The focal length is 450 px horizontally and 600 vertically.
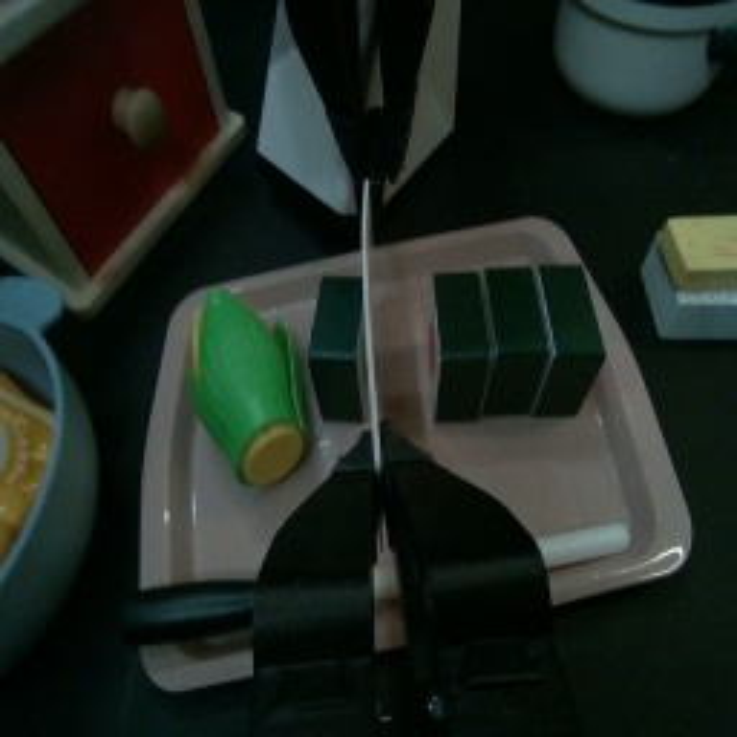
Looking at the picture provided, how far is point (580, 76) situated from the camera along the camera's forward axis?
26.5 centimetres

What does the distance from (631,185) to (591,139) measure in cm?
3.4

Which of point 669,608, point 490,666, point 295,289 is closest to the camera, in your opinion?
point 490,666

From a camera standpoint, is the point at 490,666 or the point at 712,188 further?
the point at 712,188

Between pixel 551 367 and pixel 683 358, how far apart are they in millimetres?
85

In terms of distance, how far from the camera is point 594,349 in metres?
0.154

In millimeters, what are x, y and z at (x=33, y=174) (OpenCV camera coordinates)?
(-156, -69, 207)

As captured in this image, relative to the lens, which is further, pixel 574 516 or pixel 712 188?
pixel 712 188

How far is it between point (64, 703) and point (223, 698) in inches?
2.28

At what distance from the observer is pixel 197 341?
181mm

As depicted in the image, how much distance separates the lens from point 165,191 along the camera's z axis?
0.264m

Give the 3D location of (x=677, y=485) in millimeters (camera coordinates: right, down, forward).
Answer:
(113, 31, 164)

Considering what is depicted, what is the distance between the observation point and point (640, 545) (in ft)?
0.525

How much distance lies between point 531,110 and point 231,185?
18.8cm

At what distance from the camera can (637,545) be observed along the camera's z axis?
161mm

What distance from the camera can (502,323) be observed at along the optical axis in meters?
0.161

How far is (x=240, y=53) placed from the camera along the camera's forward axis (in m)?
0.334

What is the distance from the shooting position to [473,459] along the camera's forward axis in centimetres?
18.4

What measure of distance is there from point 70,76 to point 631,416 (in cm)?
27.1

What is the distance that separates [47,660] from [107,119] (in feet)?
0.621

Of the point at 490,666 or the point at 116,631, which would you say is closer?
the point at 490,666

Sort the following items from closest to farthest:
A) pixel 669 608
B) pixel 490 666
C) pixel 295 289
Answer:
pixel 490 666 < pixel 669 608 < pixel 295 289

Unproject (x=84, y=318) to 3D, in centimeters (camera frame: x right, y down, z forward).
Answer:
(-14.9, -2.1, 23.5)
